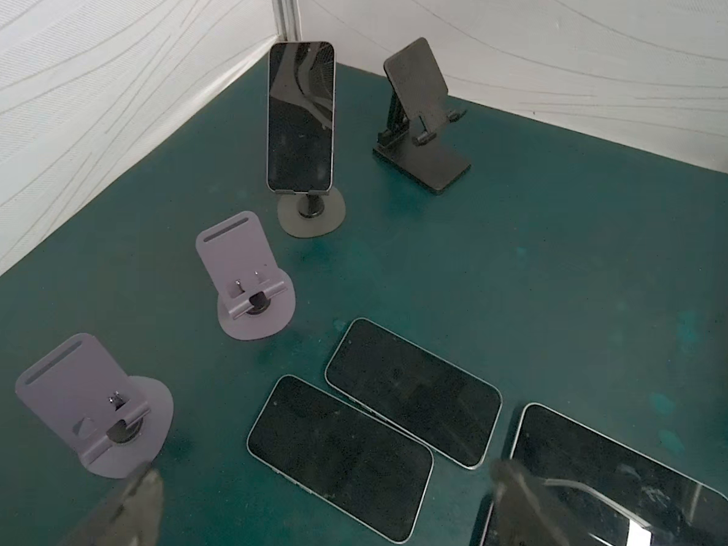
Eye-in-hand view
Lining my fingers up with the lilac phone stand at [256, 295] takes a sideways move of 2.4 in to the left.
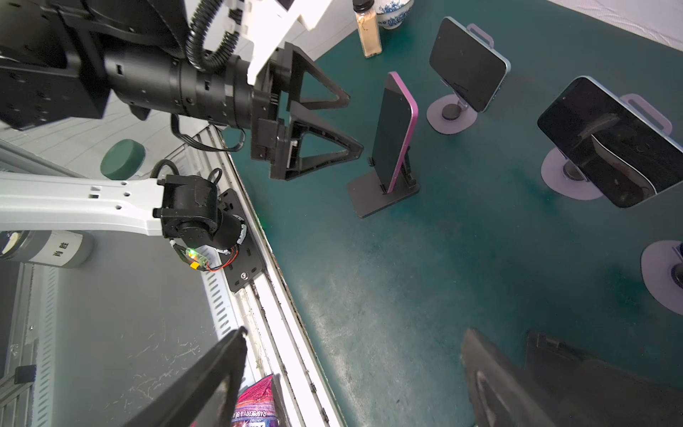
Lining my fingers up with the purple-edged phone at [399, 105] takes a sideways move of 2.2 in to the right.
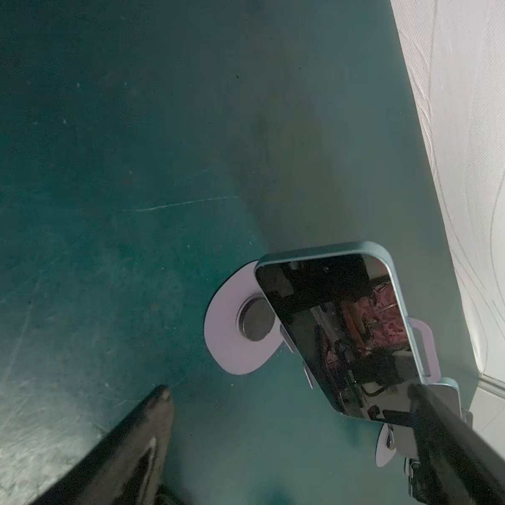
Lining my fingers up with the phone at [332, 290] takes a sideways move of 0.9 in to the right.
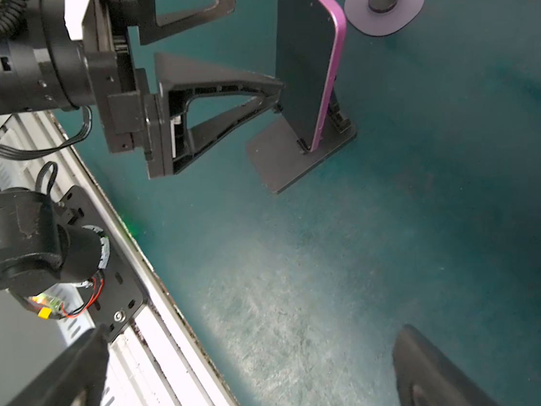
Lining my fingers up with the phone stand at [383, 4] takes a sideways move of 6.3 in to the right.
